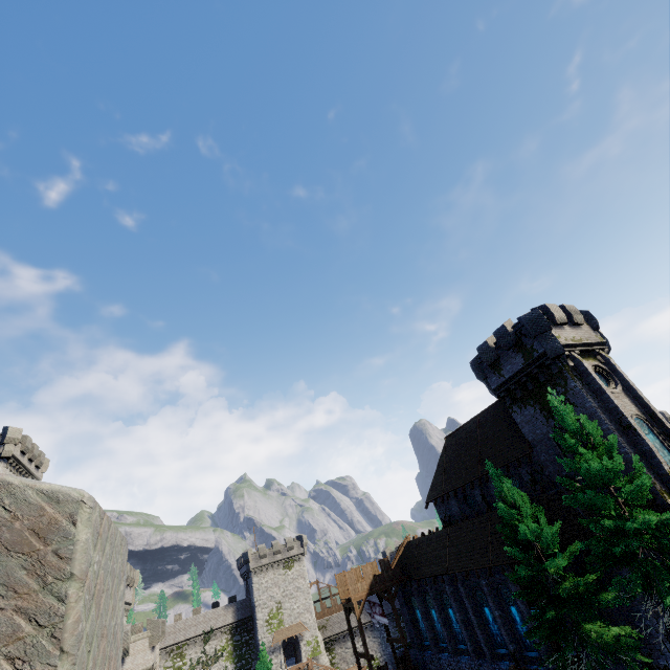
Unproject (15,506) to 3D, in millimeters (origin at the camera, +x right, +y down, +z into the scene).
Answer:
(-1424, 762, 1491)

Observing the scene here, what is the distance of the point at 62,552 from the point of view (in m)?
1.45

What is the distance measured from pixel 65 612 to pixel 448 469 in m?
38.5

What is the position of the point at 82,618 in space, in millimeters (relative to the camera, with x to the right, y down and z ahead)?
(-1063, 1190, 1408)

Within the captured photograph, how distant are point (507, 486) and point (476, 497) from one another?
11.5 m

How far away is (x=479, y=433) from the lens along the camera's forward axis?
32.5 m

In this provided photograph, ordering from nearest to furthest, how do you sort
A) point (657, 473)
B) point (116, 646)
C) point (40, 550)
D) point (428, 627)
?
point (40, 550), point (116, 646), point (657, 473), point (428, 627)

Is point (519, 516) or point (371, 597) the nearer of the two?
point (519, 516)

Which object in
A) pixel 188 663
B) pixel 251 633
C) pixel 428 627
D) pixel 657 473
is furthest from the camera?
pixel 251 633

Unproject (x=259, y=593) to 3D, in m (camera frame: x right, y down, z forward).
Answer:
(-12.91, 43.88, 56.97)

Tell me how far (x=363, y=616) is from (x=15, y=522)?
76.6 metres

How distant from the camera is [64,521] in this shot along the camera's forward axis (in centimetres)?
151

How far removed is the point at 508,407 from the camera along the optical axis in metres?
27.7

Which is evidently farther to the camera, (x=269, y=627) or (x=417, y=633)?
(x=269, y=627)

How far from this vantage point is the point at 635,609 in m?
17.6

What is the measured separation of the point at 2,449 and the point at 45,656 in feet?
165

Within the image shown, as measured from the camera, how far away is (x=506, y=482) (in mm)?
20859

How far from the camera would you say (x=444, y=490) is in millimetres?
34188

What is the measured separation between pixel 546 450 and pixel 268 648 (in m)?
56.4

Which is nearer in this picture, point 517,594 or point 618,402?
point 517,594

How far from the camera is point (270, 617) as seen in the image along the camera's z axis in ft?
182

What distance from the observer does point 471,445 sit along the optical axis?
33.0 m

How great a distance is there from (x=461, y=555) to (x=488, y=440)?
10050 mm
